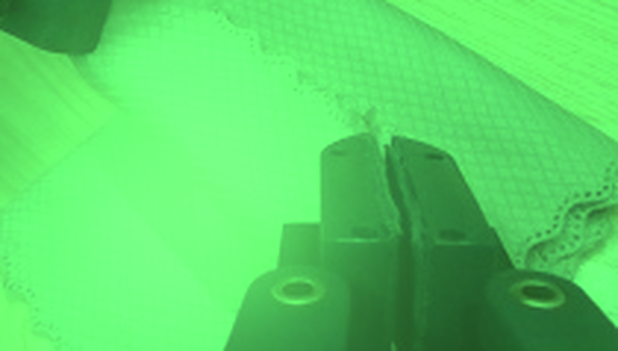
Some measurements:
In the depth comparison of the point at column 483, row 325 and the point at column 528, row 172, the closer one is the point at column 483, row 325.
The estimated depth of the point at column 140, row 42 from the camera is 149 mm.
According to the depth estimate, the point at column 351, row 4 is 165 mm from the camera.
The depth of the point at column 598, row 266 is 135 mm.
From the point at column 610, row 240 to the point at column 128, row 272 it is 118 mm.
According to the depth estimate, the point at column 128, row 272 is 168 mm from the camera.
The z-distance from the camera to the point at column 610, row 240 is 138 mm.
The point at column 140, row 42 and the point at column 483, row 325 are 109 mm apart.
